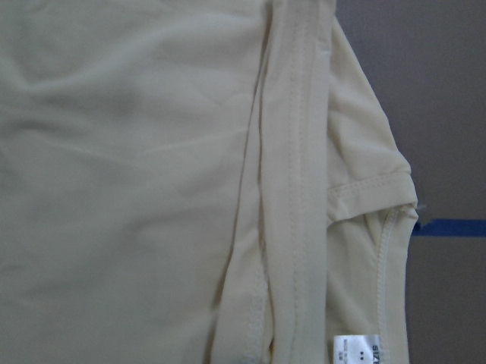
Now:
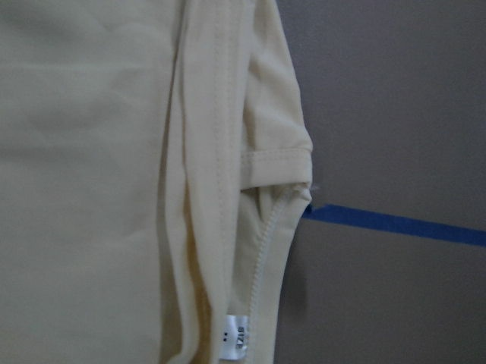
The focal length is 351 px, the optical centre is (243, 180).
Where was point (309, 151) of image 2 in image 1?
[408, 173]
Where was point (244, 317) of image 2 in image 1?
[375, 335]
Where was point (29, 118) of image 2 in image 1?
[172, 187]
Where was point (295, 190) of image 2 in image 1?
[402, 211]
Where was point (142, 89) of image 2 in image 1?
[252, 146]
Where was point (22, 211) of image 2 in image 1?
[179, 262]
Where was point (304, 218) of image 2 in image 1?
[414, 235]
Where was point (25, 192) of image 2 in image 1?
[179, 247]
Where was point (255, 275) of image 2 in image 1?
[378, 295]
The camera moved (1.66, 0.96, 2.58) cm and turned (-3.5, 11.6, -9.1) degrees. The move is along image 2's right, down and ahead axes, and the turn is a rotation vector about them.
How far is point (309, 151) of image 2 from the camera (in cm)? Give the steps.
Match in image 1: (408, 173)
Lens distortion: small
Without the rotation = (408, 173) rotated by (3.5, -11.6, 9.1) degrees = (329, 172)
Disparity in y = 172 - 151 = 21 px
Pixels from centre = 172 - 180 = -8 px
Depth = (focal length × move down - pixels from centre × move ahead) / disparity = (351 × 0.96 - (-8) × 2.58) / 21 = (336.96 - (-20.64)) / 21 = 357.6 / 21 = 17.0 cm
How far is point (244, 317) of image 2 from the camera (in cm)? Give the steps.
Match in image 1: (375, 335)
Lens distortion: small
Without the rotation = (375, 335) rotated by (3.5, -11.6, 9.1) degrees = (274, 316)
Disparity in x = 274 - 244 = 30 px
Pixels from centre = 274 - 243 = 31 px
Depth = (focal length × move right - pixels from centre × move ahead) / disparity = (351 × 1.66 - 31 × 2.58) / 30 = (582.66 - 79.98) / 30 = 502.68 / 30 = 16.8 cm
